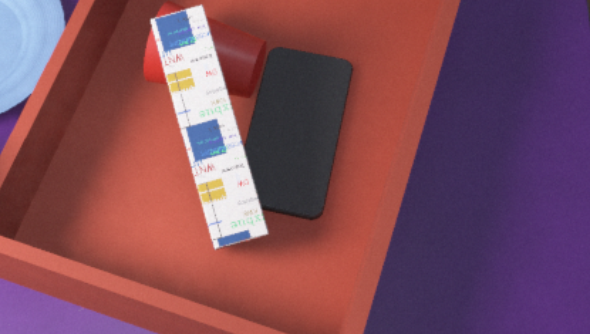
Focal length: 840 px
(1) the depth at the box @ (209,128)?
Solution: Along the camera's viewing axis, the box @ (209,128) is 25.6 in out.
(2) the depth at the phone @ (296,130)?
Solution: Along the camera's viewing axis, the phone @ (296,130) is 28.8 in out.
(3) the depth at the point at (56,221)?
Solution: Along the camera's viewing axis, the point at (56,221) is 26.9 in out.
